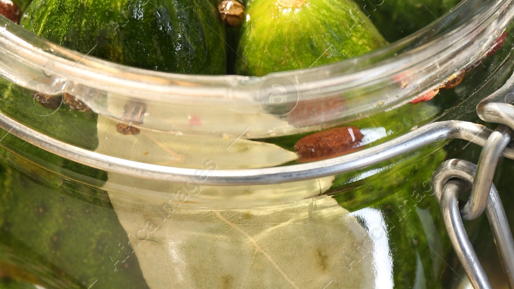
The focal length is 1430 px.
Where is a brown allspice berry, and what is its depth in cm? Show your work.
Pixel: (328, 143)
Endpoints: (295, 151), (362, 134)
Size in the image = sqrt((362 - 295)**2 + (151 - 134)**2) = 69 px
Actual size ~ 1.0 cm
Distance from the camera = focal length * actual size / size in the image = 1430 * 1.0 / 69 = 20.7 cm
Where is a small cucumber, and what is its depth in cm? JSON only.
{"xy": [132, 0], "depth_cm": 21.0}
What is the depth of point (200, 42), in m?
0.22
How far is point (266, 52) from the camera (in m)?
0.22
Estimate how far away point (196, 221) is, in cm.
22.0
